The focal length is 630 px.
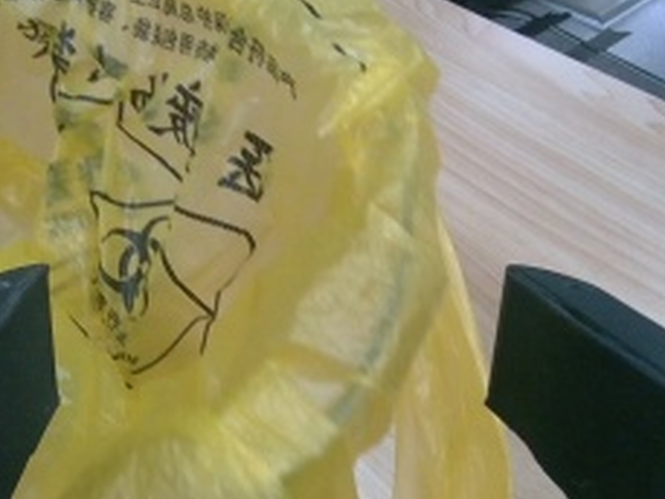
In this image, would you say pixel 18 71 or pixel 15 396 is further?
pixel 18 71

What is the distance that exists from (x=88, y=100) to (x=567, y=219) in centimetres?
25.0

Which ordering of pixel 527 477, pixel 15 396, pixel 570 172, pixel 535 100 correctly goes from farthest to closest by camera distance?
pixel 535 100 > pixel 570 172 > pixel 527 477 > pixel 15 396

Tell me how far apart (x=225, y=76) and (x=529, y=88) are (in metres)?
0.302

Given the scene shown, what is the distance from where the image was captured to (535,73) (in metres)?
0.410

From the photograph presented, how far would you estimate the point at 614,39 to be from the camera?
1639 mm

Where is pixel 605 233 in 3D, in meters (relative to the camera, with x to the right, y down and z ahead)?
(0.127, -0.007, 0.327)

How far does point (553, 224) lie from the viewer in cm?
32.8

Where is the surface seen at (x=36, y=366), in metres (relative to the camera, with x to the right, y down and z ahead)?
(-0.040, 0.016, 0.081)

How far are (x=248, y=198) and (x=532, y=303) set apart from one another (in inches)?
2.60

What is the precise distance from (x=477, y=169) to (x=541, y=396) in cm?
27.1

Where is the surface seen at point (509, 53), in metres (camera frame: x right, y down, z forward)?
(0.108, -0.123, 0.423)

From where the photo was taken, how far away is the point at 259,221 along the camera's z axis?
13.4cm

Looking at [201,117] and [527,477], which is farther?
[527,477]

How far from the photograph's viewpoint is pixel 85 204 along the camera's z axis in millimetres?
154

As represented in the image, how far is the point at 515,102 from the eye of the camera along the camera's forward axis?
391 mm

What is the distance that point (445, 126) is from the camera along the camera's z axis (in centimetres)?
37.2

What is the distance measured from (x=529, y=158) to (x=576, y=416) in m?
0.292

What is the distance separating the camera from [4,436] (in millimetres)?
70

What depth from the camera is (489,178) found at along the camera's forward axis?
1.135ft

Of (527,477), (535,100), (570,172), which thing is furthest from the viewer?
(535,100)

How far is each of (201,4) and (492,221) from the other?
21.7 centimetres

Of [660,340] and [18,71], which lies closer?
[660,340]
